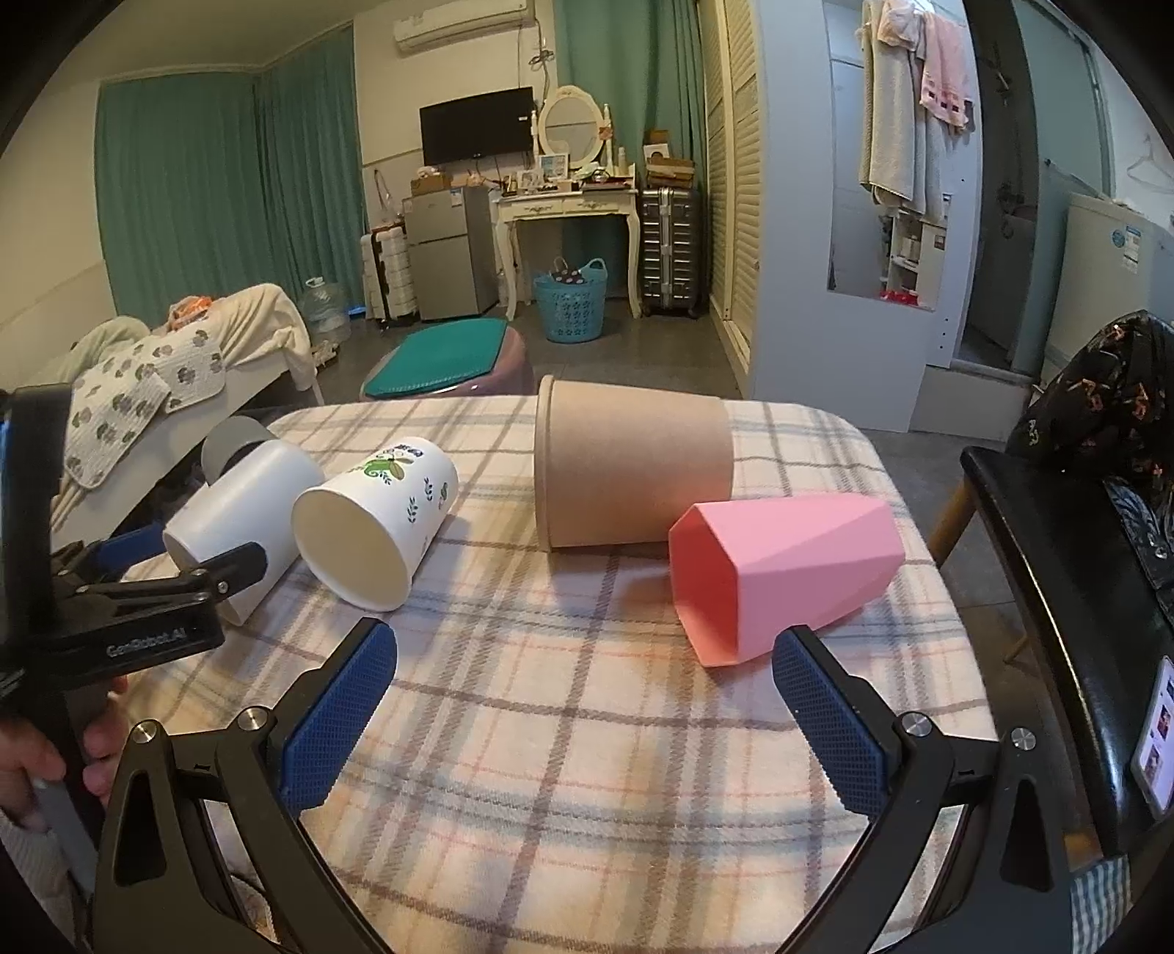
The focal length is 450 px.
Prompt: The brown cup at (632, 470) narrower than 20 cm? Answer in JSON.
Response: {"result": true}

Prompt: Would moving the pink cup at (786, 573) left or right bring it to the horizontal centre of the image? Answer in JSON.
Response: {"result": "left"}

